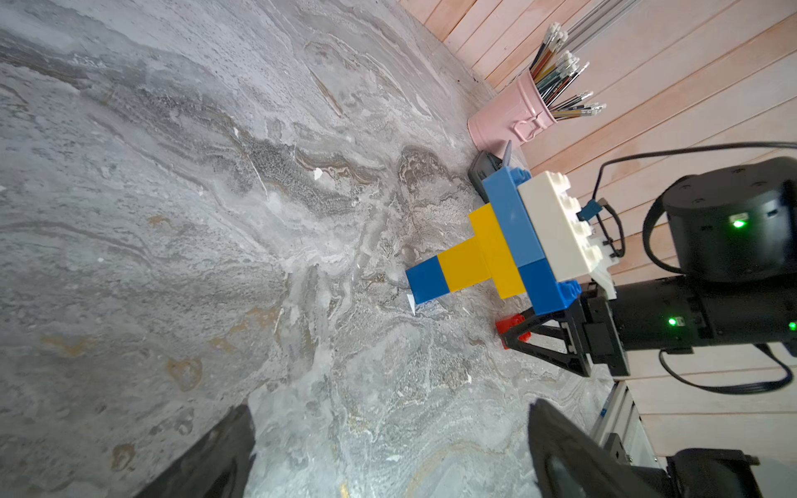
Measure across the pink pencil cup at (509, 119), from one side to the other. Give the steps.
True size ≈ 8.4 cm
Opposite edges: (494, 97), (526, 142)
Size in the image = sqrt((526 - 494)^2 + (142 - 97)^2) = 55 px
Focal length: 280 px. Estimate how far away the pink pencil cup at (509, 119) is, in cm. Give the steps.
Distance = focal length * true size / size in the image = 280 * 8.4 / 55 = 42.8 cm
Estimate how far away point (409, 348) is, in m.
0.23
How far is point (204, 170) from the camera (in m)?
0.17
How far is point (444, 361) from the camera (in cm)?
25.3
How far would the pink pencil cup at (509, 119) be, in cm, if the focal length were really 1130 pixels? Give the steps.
Distance = focal length * true size / size in the image = 1130 * 8.4 / 55 = 172.6 cm
